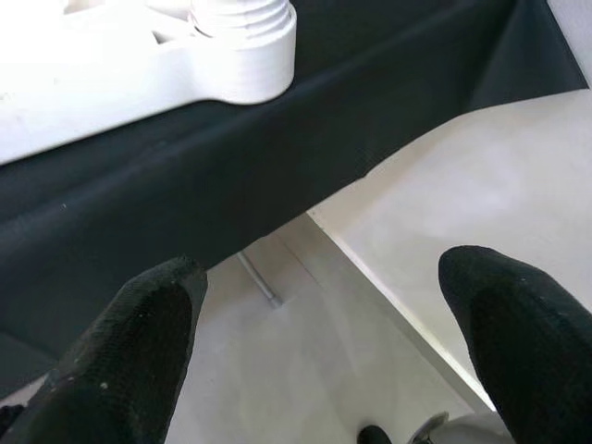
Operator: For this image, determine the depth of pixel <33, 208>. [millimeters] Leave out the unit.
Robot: 164
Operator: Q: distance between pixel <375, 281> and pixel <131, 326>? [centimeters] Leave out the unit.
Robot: 81.3
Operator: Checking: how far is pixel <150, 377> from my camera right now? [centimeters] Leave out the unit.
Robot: 6.8
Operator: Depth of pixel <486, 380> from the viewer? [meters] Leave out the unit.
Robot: 0.080
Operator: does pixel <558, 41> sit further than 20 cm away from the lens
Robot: Yes.
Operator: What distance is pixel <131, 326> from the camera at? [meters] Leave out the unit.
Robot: 0.066
